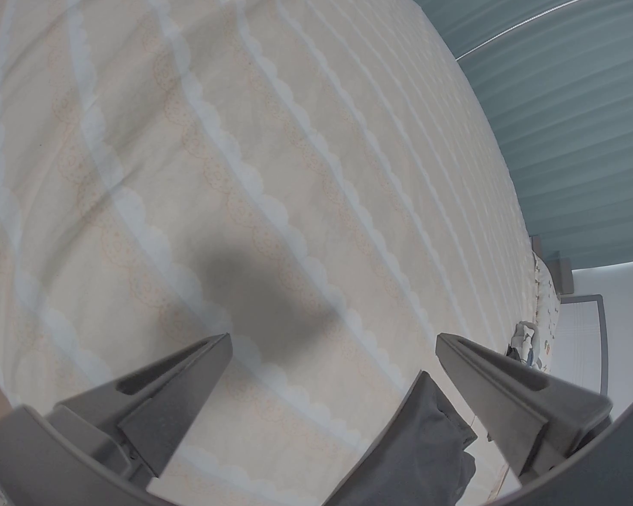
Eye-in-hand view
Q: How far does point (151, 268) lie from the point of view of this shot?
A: 11.4 centimetres.
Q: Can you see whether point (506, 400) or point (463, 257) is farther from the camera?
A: Point (463, 257).
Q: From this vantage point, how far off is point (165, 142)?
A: 11.9 centimetres.
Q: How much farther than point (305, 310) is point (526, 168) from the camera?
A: 82.5 centimetres.
